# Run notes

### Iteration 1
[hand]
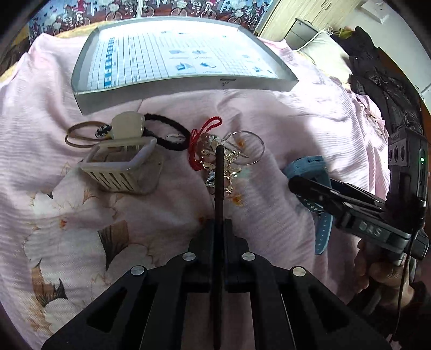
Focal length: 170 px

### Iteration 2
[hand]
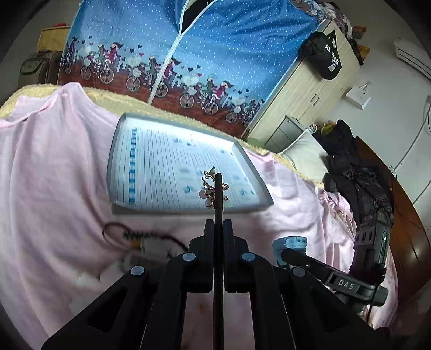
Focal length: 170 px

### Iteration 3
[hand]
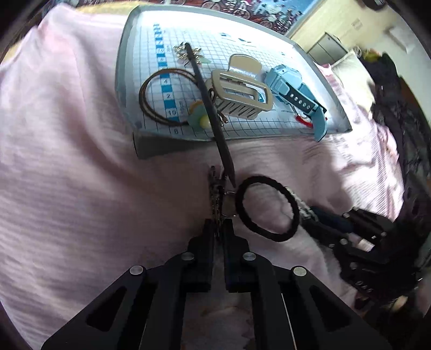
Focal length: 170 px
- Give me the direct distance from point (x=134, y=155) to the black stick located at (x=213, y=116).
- 5.8 cm
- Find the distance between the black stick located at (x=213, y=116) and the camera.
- 9.8 cm
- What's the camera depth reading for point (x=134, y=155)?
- 10.1 cm
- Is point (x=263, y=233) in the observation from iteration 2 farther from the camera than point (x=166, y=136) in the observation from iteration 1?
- yes
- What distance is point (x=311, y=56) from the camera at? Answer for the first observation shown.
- 55.3 cm
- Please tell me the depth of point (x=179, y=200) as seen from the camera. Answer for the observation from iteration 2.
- 28.6 cm
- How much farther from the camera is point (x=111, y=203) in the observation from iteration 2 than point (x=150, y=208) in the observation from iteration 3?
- 9.5 cm
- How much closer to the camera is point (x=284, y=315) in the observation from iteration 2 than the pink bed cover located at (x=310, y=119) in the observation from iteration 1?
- 21.0 cm
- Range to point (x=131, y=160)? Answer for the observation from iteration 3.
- 9.9 cm
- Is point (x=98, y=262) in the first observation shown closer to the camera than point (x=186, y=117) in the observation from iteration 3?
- yes
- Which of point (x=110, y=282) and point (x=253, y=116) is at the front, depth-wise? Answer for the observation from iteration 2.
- point (x=110, y=282)
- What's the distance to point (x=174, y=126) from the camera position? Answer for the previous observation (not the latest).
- 39.8 cm
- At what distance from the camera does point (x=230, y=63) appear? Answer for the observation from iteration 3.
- 11.7 cm
